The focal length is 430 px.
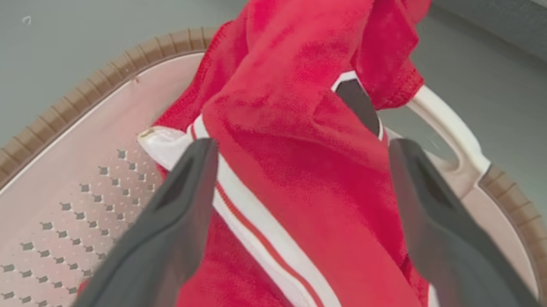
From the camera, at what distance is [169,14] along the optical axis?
395 millimetres

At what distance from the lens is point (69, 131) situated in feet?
0.636

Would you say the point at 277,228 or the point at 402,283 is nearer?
the point at 277,228

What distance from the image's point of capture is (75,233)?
238 mm

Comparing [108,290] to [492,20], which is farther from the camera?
[492,20]

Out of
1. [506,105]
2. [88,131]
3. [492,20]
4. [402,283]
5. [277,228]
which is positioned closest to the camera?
[277,228]

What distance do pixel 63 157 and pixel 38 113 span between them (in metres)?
0.187

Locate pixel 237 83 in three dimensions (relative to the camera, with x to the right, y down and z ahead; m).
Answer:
(-0.011, -0.021, 0.129)

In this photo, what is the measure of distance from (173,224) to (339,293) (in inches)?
3.81

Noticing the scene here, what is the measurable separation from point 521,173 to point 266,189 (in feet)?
0.926

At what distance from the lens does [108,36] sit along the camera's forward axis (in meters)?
0.386

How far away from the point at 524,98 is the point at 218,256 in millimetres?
319

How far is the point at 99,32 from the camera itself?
38.7cm

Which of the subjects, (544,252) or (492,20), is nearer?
(544,252)

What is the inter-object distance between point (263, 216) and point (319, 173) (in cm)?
2.3

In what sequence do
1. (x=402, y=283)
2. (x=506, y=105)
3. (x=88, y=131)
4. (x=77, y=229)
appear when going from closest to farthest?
1. (x=402, y=283)
2. (x=88, y=131)
3. (x=77, y=229)
4. (x=506, y=105)

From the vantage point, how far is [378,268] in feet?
0.546

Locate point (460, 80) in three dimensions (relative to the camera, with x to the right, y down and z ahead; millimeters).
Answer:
(166, -64, 368)

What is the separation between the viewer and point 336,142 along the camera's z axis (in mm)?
136

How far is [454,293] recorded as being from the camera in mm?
71

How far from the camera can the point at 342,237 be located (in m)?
0.155

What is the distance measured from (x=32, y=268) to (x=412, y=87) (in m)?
0.200

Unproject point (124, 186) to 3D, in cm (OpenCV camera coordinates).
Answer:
(-8.1, 1.7, 24.7)
